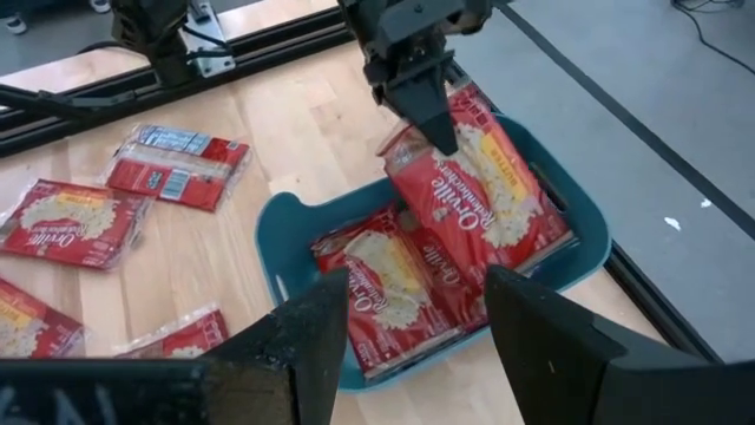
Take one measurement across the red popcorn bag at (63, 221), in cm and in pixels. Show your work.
True size ≈ 16.1 cm
Endpoints: (11, 213), (138, 234)
Size in pixels = √((138 - 11)² + (234 - 213)²) = 129 px
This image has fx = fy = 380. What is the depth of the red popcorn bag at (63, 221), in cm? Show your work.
Depth = focal length × true size / size in pixels = 380 × 16.1 / 129 = 47.4 cm
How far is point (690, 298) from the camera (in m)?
1.214
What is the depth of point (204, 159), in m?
0.495
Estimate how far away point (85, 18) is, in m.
2.049
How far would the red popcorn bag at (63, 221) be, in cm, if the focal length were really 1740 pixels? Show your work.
Depth = focal length × true size / size in pixels = 1740 × 16.1 / 129 = 217.2 cm
